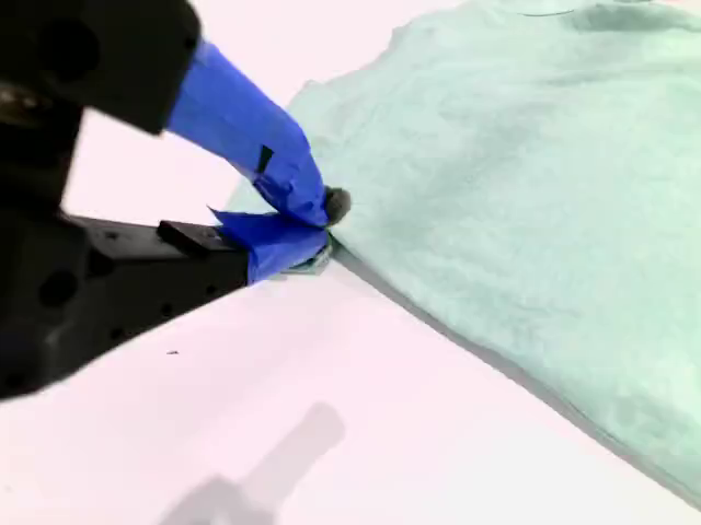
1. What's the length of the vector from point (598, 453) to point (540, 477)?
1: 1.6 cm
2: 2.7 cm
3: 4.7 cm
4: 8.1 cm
1
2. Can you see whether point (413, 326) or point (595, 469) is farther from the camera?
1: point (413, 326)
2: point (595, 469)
1
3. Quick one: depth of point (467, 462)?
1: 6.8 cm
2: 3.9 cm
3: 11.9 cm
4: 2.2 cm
3
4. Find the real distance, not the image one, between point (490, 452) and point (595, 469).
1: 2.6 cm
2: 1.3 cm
1
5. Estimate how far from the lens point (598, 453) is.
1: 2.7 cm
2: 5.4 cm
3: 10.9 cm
3
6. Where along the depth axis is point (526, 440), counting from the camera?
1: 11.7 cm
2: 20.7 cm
1
